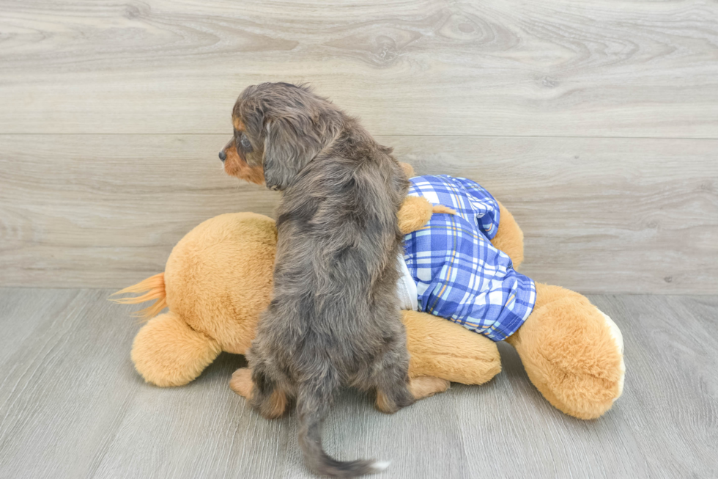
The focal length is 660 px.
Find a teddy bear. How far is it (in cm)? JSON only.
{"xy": [437, 345], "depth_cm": 58.6}
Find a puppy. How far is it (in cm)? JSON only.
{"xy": [325, 265], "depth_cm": 51.7}
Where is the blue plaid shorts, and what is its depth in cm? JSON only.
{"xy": [465, 261], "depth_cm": 58.3}
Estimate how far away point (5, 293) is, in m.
0.77
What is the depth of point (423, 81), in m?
0.67
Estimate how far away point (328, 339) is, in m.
0.52
